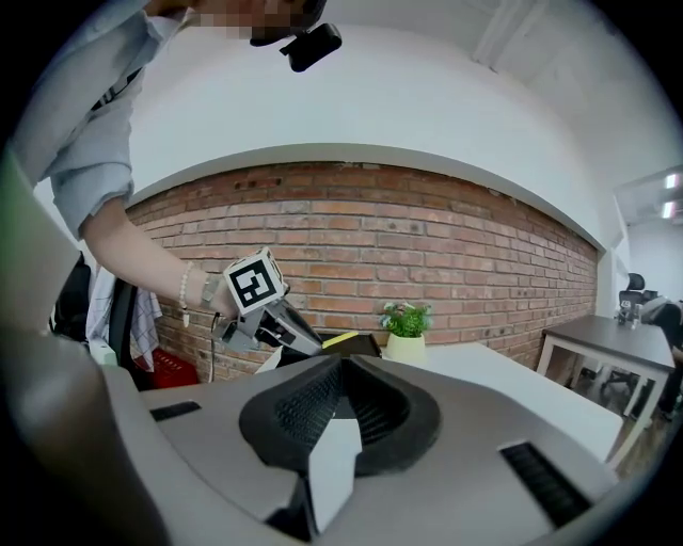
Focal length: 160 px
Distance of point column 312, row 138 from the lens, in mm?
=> 445 millimeters.
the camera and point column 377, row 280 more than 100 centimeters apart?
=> No.
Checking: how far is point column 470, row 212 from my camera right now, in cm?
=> 58.6 centimeters.
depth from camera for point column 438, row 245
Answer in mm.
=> 583 millimeters.
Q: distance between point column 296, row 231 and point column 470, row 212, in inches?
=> 29.6 inches.
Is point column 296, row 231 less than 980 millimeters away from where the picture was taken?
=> Yes.
